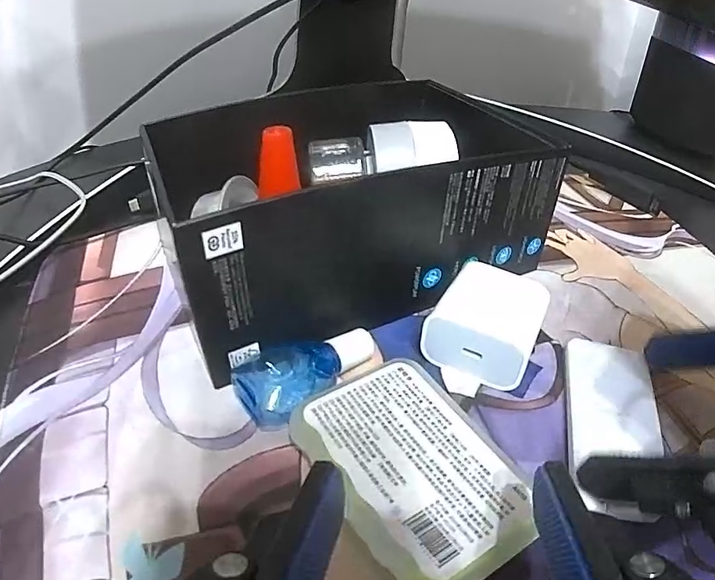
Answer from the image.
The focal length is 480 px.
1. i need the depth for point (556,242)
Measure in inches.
Approx. 10.7 inches
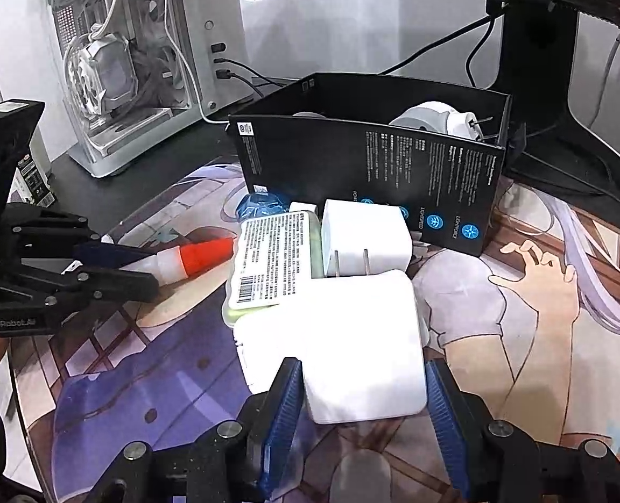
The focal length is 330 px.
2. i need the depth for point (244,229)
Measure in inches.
Approx. 8.0 inches
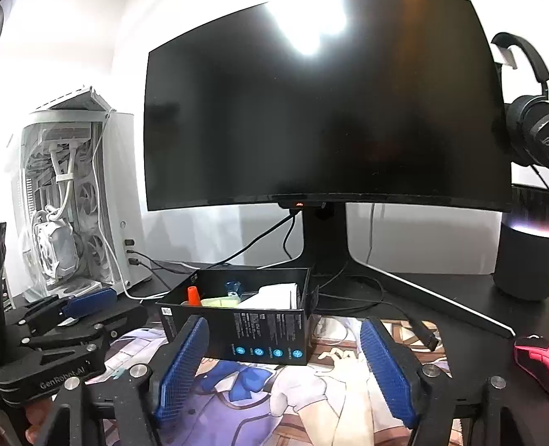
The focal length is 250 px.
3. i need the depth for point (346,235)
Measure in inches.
Approx. 18.9 inches
